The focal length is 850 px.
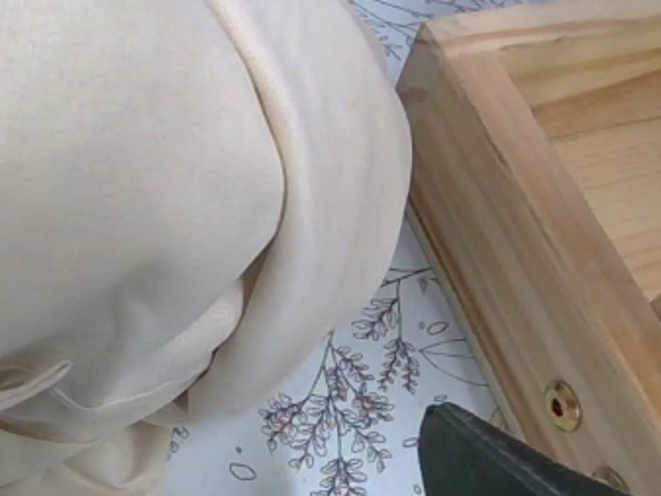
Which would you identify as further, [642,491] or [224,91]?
[642,491]

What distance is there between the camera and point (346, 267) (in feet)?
0.47

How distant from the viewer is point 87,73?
0.304ft

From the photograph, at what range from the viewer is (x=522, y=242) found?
22.2cm

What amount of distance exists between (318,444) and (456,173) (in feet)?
0.28

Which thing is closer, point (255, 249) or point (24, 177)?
point (24, 177)

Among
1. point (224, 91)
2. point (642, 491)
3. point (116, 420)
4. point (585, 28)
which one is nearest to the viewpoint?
point (224, 91)

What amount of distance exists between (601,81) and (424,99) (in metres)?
0.06

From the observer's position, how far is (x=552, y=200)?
22.2cm

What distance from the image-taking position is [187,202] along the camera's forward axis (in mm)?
108

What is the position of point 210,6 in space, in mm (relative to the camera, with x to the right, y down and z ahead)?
(-17, -33, 118)

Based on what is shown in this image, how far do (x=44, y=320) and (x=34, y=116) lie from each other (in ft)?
0.09

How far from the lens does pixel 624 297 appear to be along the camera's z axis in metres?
0.21

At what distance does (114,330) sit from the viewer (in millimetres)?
116

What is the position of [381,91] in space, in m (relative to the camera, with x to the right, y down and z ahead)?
(0.008, -0.026, 0.148)

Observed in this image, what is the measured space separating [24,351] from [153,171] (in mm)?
30

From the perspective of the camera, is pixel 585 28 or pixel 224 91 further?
pixel 585 28

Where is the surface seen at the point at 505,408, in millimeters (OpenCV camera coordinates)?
(46, 44, 238)

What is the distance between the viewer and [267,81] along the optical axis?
0.396 ft

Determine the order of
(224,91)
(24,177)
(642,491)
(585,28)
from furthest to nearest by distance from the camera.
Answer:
(585,28)
(642,491)
(224,91)
(24,177)

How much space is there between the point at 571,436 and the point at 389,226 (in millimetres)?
90

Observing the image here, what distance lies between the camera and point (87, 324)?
111mm

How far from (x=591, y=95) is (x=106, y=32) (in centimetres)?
21.2
